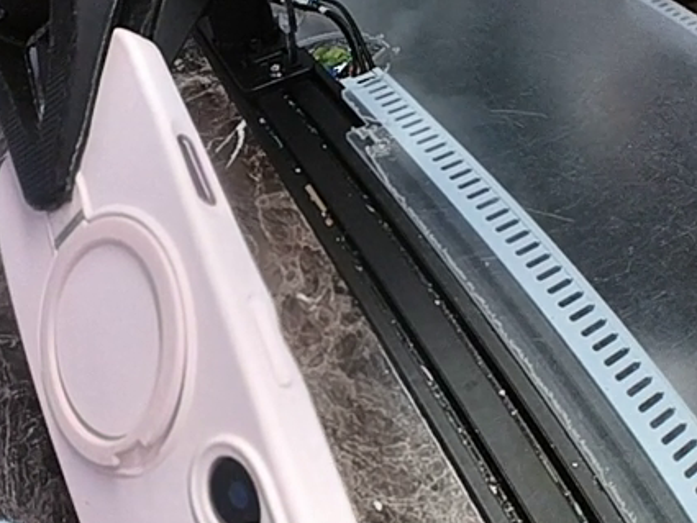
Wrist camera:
Q: What's the distance to pixel (205, 266) from the camera position in inches?
A: 4.0 inches
Q: How far apart, point to point, are pixel (415, 394) and pixel (205, 266) in inches?
A: 8.2 inches
Q: What depth does the camera see pixel (179, 187) at in inches?
A: 4.2 inches
